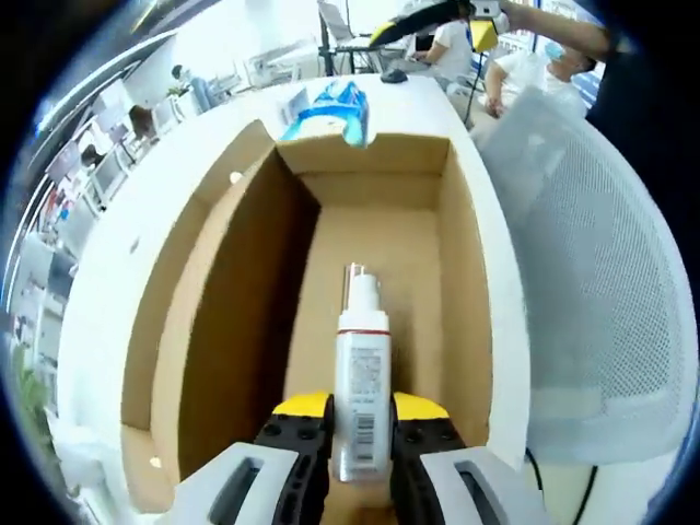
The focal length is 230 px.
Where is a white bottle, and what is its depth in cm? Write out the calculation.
Location: (362, 372)
Edge pixels: (335, 373), (391, 375)
Size in the image = √((391 - 335)² + (375 - 373)²) = 56 px
Real size ≈ 2.6 cm
Depth = focal length · real size / size in the image = 230 · 2.6 / 56 = 10.7 cm
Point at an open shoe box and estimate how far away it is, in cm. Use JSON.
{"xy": [208, 317], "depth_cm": 11.5}
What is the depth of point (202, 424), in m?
0.10
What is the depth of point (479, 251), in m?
0.11
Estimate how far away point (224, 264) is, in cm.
13.0
